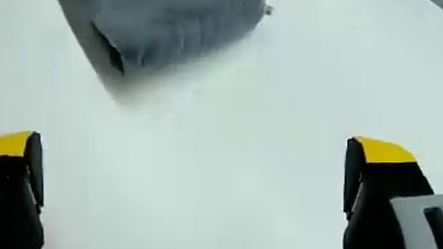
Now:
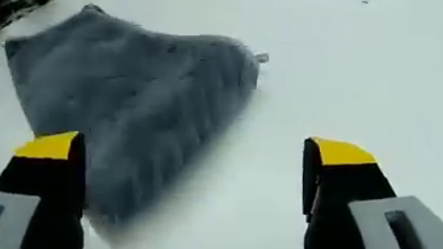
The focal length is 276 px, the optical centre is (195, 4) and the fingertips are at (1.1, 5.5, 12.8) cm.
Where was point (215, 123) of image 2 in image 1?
[226, 34]
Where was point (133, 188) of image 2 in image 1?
[159, 44]
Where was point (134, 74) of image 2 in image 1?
out of view
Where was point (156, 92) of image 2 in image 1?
out of view
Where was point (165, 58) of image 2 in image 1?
out of view
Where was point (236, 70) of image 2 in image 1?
[253, 5]
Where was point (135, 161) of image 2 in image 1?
[167, 30]
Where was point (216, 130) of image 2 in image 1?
[225, 39]
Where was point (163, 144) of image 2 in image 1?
[188, 29]
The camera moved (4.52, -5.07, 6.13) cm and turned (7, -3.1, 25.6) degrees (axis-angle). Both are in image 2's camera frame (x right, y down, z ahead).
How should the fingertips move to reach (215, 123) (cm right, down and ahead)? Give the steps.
Same point in image 1: (226, 34)
Lens distortion: too large to triangulate
Estimated depth ≈ 20.9 cm
Right of the camera ≈ 1.6 cm
Down from the camera ≈ 9.7 cm
Offset = (right, down, depth) - fingertips = (1.6, 9.7, 20.9) - (1.1, 5.5, 12.8) = (0.5, 4.2, 8.1) cm
Would the fingertips close on that exact spot? no
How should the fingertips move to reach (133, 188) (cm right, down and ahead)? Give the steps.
Same point in image 1: (159, 44)
Lens distortion: too large to triangulate
Estimated depth ≈ 15.6 cm
Right of the camera ≈ -4.3 cm
Down from the camera ≈ 12.7 cm
Offset = (right, down, depth) - fingertips = (-4.3, 12.7, 15.6) - (1.1, 5.5, 12.8) = (-5.4, 7.2, 2.8) cm
Would the fingertips close on that exact spot? no
